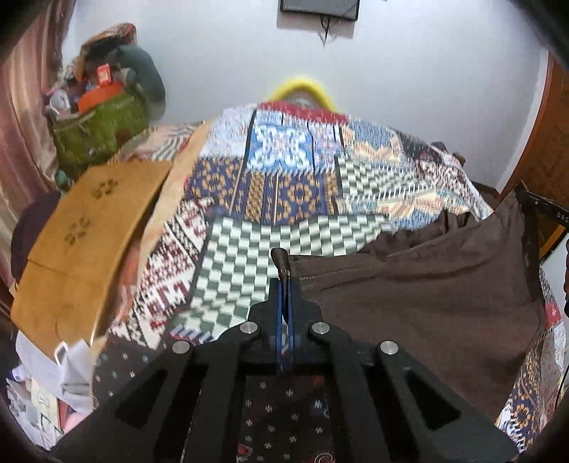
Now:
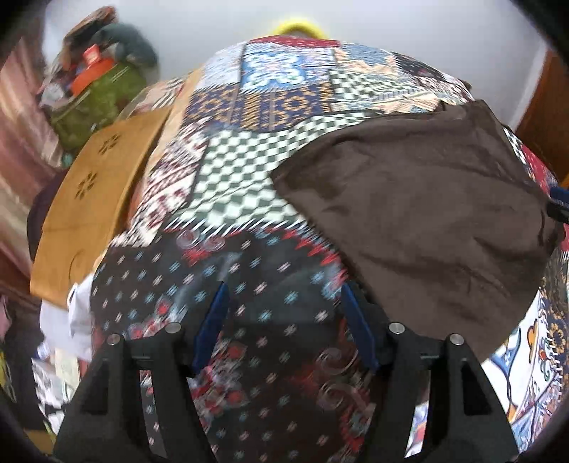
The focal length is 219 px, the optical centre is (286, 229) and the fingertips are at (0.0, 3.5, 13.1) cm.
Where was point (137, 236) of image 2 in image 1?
[141, 333]
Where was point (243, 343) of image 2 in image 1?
[250, 445]
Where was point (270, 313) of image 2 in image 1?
[273, 428]
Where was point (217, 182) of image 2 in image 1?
[218, 282]
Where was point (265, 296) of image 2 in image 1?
[272, 413]
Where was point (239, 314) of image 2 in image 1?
[247, 425]
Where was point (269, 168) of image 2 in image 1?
[270, 273]
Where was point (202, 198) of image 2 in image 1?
[203, 298]
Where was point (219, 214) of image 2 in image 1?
[223, 327]
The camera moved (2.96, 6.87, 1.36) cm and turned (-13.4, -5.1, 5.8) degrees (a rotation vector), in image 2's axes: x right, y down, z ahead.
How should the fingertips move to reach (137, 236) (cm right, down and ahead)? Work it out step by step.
Match in image 1: (141, 333)
Lens distortion: too large to triangulate
Estimated depth ~ 18.4 cm
Right of the camera ~ -15.1 cm
Down from the camera ~ 0.7 cm
Offset = (right, down, depth) - fingertips = (-15.1, 0.7, 18.4) - (0.0, 3.5, 13.1) = (-15.1, -2.8, 5.3) cm
Is that point where the fingertips would close? no
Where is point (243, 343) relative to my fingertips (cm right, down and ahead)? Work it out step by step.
Match in image 1: (250, 445)
Lens distortion: large, but it mostly cancels out here
Corrected for the turn = (250, 445) rotated by (13.4, 5.1, -5.8) degrees = (290, 362)
Disparity in x = 290 - 243 = 47 px
Pixels from centre = 290 - 286 = 4 px
Depth = (focal length * move right - pixels from centre * move ahead) / disparity = (219 * 2.96 - 4 * 1.36) / 47 = (648.24 - 5.44) / 47 = 642.8 / 47 = 13.7 cm
Right of the camera ~ -3.0 cm
Down from the camera ~ 8.1 cm
Offset = (right, down, depth) - fingertips = (-3.0, 8.1, 13.7) - (0.0, 3.5, 13.1) = (-3.0, 4.6, 0.6) cm
Is that point where the fingertips would close? no
